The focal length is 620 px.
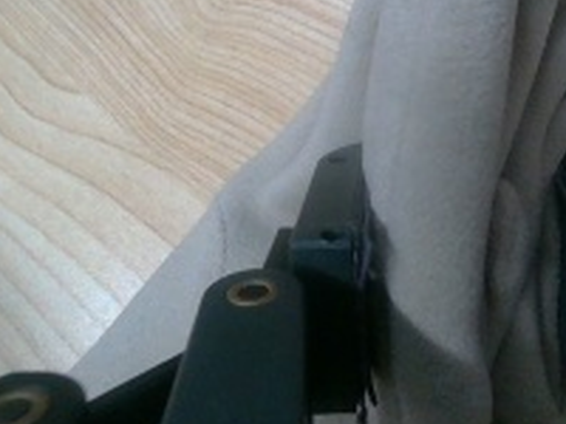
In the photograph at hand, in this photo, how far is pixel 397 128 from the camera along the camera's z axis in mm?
80

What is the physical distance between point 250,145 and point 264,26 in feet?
0.11

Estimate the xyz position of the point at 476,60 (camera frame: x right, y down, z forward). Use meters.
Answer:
(0.024, -0.019, 0.072)

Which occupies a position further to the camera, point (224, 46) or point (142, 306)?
point (224, 46)

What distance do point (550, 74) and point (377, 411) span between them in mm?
54

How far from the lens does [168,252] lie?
13.9 centimetres

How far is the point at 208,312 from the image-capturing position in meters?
0.07

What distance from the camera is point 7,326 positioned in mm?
158

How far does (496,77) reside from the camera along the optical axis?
0.07 metres

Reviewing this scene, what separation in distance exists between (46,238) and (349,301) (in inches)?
4.27

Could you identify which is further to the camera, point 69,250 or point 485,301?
point 69,250

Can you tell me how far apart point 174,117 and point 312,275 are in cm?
9.5

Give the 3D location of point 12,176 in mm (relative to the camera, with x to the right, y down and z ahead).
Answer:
(-69, -10, 175)

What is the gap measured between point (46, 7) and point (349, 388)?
0.16 meters

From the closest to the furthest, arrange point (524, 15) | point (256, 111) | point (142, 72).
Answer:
point (524, 15) → point (256, 111) → point (142, 72)

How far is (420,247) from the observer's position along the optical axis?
0.08 metres

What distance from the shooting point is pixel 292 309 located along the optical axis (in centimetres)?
6.8

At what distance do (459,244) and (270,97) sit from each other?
8.5 centimetres

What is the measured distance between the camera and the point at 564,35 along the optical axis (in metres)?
0.08

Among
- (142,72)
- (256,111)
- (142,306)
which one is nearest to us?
(142,306)

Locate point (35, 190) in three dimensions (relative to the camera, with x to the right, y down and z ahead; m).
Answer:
(-0.061, -0.006, 0.170)

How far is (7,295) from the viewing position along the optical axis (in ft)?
0.53

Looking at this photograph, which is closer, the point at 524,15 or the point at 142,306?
the point at 524,15
